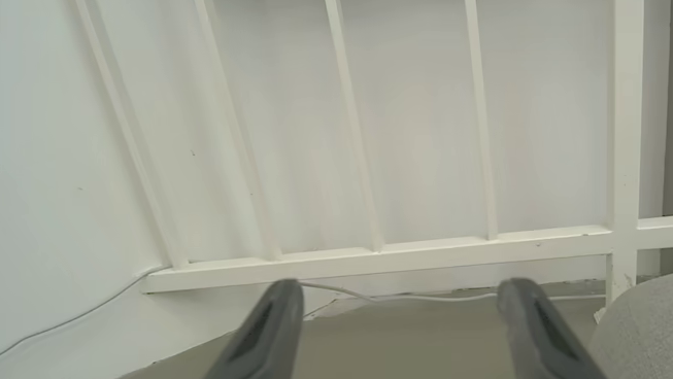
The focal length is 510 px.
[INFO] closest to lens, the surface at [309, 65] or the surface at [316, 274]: surface at [316, 274]
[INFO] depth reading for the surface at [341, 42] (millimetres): 771
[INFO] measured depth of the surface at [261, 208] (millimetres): 910
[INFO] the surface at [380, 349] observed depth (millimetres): 889
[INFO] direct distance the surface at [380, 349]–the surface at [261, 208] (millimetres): 332
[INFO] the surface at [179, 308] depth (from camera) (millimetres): 1028
